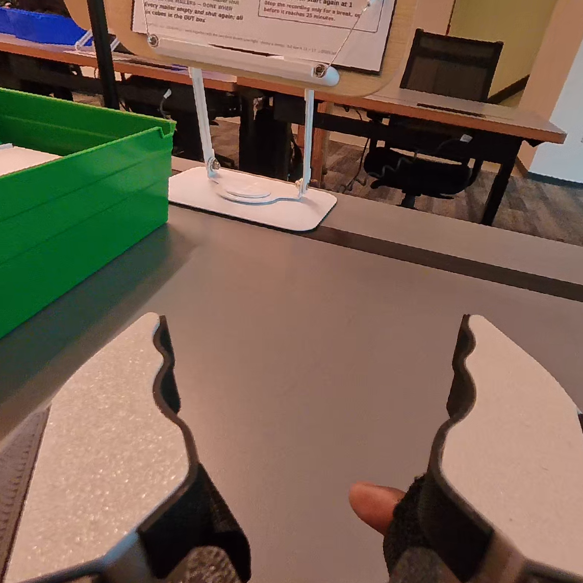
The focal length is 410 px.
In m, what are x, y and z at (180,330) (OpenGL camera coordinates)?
(-0.082, -0.032, -0.311)

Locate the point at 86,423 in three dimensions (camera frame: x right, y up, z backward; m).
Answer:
(-0.041, -0.027, -0.082)

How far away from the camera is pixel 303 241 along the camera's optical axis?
0.48m

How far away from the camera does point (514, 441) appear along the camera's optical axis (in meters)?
0.07

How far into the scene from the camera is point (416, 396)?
10.69 inches

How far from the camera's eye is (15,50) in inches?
74.98

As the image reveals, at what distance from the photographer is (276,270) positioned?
410 millimetres

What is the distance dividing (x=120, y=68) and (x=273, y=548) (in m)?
1.98

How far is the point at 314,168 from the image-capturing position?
279.4 cm

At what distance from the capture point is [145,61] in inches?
74.82

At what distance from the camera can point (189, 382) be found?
264mm

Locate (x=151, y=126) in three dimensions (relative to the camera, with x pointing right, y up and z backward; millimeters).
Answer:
(-134, 154, -432)

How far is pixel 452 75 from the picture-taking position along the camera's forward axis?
222.1cm
